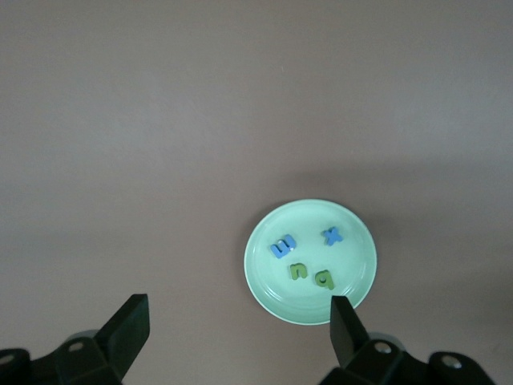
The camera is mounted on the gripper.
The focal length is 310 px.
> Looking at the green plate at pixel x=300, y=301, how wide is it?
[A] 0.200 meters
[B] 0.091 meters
A
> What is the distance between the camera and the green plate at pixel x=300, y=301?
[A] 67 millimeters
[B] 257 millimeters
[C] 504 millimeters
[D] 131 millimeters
C
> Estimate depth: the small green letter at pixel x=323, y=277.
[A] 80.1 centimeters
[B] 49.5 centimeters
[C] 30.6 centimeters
B
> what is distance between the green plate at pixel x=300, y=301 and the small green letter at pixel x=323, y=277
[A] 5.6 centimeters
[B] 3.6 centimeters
A
